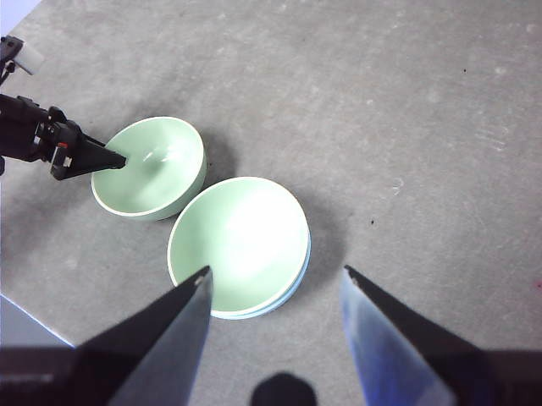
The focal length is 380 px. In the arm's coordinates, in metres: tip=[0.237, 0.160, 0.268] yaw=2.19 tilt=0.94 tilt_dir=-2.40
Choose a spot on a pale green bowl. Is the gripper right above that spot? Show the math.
Pale green bowl: pixel (163, 175)
Going straight down, the gripper lands at: (320, 379)
Offset right in the image ≈ -0.189 m
Offset up in the image ≈ 0.239 m
Image right, in the arm's axes = (cos(yaw), sin(yaw)) = (cos(2.19), sin(2.19)) = (-0.580, 0.814)
Image up, in the arm's axes = (-sin(yaw), cos(yaw)) = (-0.814, -0.580)
Move = offset right * image right + offset up * image up = -0.189 * (-0.580, 0.814) + 0.239 * (-0.814, -0.580) = (-0.085, -0.292) m
Goal = tip + move = (0.237, 0.160) + (-0.085, -0.292) = (0.152, -0.132) m
Length of the move = sqrt((-0.085)^2 + (-0.292)^2) = 0.304 m
Lined up (within 0.02 m)? 0.304 >= 0.02, so no
